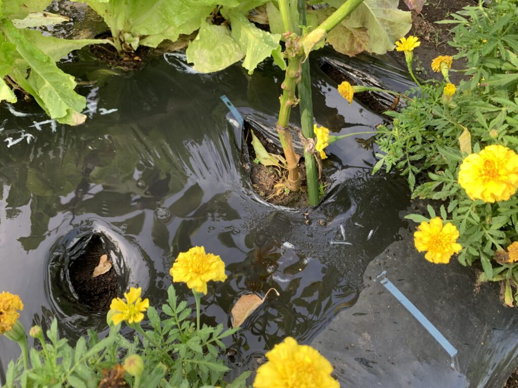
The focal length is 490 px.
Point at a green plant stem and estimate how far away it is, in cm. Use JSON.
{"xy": [287, 111], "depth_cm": 50.5}
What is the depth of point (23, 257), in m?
0.522
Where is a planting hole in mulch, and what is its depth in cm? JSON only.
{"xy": [273, 174], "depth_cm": 61.4}
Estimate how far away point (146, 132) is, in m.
0.616
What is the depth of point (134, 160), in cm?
59.5
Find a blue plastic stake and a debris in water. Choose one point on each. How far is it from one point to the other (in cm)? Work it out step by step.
Blue plastic stake: at (419, 317), depth: about 51.2 cm
Debris in water: at (247, 306), depth: about 51.2 cm
Gap in the image plane: about 18.2 cm
Depth gap = 51.2 - 51.2 = 0.0 cm
Total distance = sqrt(gap in the image plane^2 + depth gap^2) = sqrt(18.2^2 + 0.0^2) = 18.2 cm
